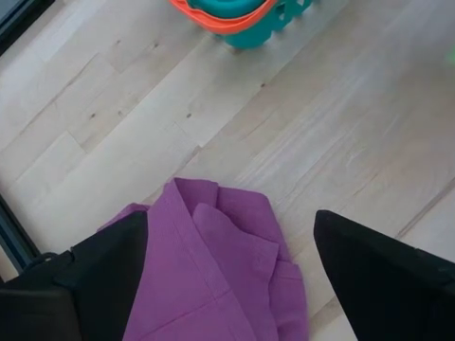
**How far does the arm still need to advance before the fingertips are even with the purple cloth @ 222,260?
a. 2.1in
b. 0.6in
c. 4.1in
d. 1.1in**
c.

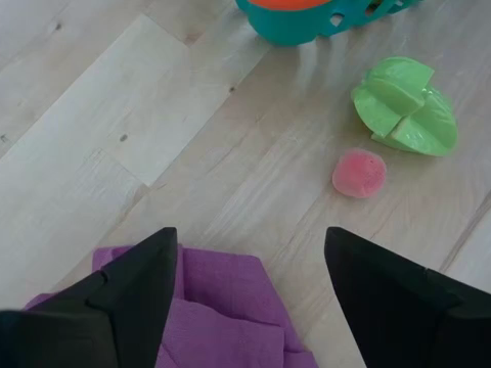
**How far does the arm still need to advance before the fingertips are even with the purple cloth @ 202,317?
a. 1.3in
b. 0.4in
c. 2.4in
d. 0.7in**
a.

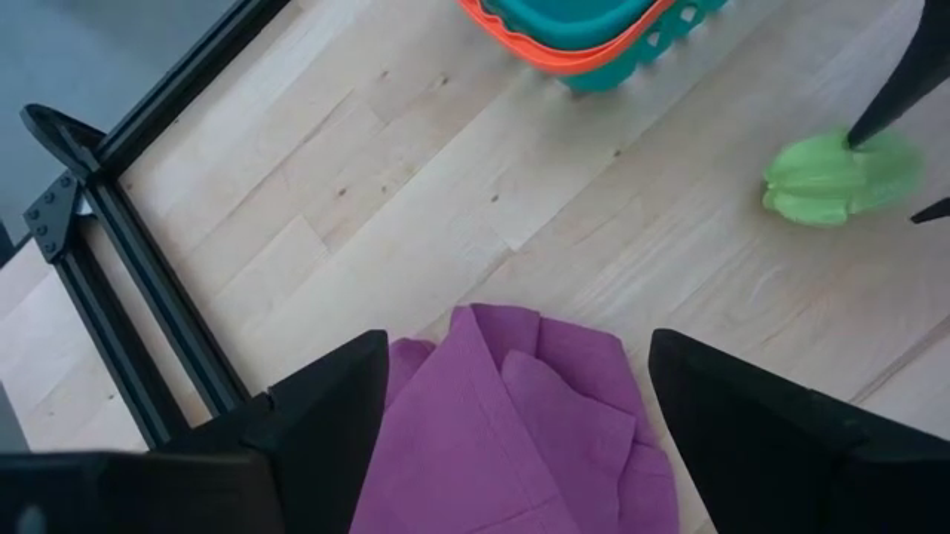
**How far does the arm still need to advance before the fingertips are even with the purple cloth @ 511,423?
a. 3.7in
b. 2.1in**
a.

